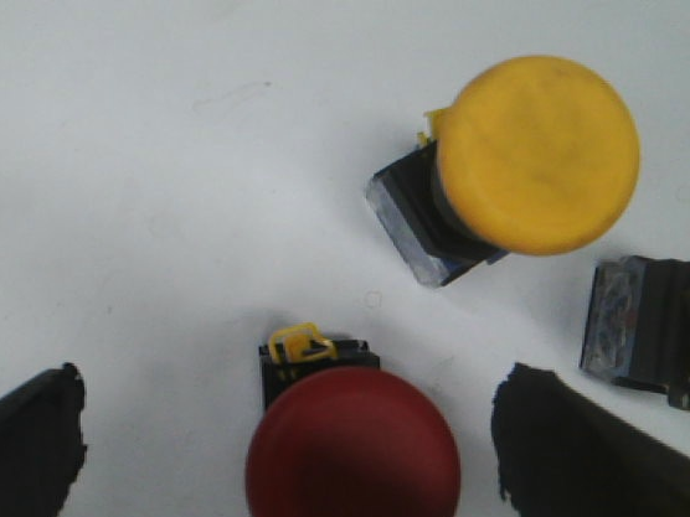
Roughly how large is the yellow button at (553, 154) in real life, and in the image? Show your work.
True size ≈ 3.7 cm
Edge pixels: (438, 154), (638, 154)
Size in the image = 638 - 438 = 200 px
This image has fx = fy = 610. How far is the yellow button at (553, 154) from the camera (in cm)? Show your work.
Distance from the camera = focal length × true size / size in the image = 610 × 3.7 / 200 = 11.3 cm
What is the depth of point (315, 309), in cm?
18.5
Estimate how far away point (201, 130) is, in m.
0.186
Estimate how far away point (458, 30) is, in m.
0.195
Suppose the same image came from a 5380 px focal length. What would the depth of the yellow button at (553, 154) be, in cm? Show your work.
Distance from the camera = focal length × true size / size in the image = 5380 × 3.7 / 200 = 99.5 cm
